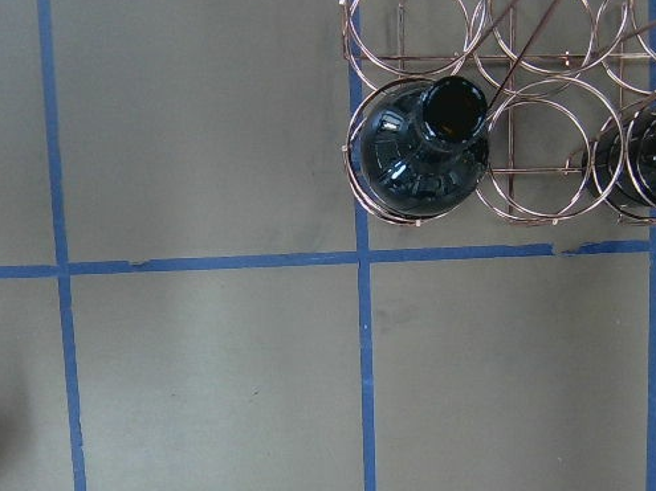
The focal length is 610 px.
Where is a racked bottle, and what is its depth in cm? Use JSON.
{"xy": [426, 138], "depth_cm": 24.2}
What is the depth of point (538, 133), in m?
0.486
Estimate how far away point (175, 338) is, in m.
0.503
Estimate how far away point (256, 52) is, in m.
0.480
